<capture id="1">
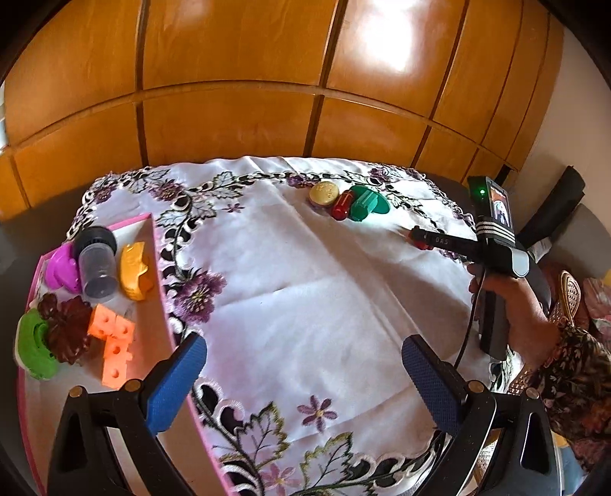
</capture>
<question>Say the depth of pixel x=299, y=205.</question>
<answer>approximately 342 mm</answer>
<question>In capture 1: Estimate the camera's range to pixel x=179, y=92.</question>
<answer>approximately 309 mm</answer>
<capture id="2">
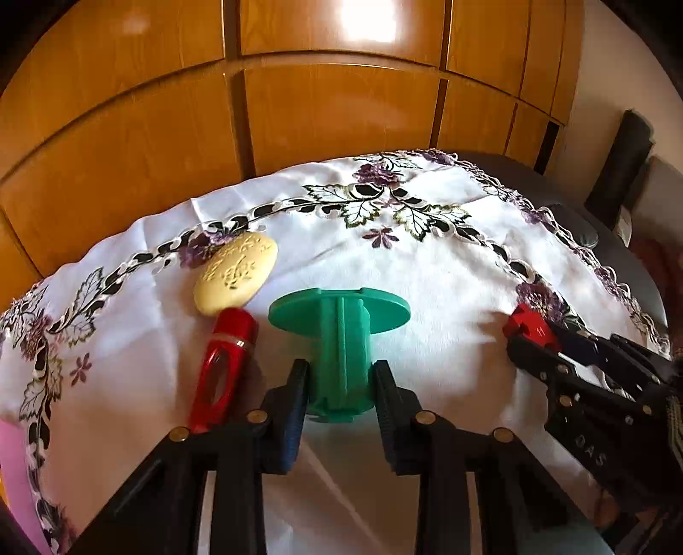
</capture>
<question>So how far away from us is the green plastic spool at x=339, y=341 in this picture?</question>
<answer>approximately 113 mm</answer>
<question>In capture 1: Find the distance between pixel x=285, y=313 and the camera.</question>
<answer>approximately 214 mm</answer>
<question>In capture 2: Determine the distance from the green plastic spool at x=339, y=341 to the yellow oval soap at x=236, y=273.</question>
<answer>approximately 82 mm</answer>
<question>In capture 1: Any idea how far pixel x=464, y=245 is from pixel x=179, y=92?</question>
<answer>approximately 530 mm</answer>
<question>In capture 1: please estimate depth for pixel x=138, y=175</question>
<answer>approximately 331 mm</answer>
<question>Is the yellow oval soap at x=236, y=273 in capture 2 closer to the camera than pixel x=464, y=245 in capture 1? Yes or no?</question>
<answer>yes</answer>
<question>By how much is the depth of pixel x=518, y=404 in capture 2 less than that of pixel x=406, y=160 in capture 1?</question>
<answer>530 mm</answer>
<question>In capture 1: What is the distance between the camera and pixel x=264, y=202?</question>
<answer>approximately 328 mm</answer>
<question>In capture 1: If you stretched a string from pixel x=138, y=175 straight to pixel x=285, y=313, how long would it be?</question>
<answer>approximately 377 mm</answer>
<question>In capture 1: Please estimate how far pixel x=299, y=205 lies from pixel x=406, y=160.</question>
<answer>approximately 523 mm</answer>
